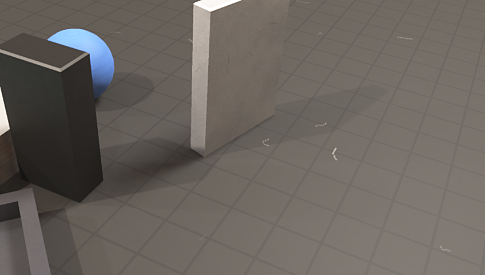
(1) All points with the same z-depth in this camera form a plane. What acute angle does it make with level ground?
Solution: 54 degrees
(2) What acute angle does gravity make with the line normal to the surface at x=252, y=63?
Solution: 90 degrees
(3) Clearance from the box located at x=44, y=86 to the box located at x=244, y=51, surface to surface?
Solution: 1.9 in
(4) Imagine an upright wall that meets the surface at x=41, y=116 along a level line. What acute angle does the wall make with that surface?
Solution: 0 degrees
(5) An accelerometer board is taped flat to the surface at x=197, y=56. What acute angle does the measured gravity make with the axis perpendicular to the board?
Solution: 90 degrees
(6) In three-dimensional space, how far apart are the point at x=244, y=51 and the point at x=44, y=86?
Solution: 3.7 in
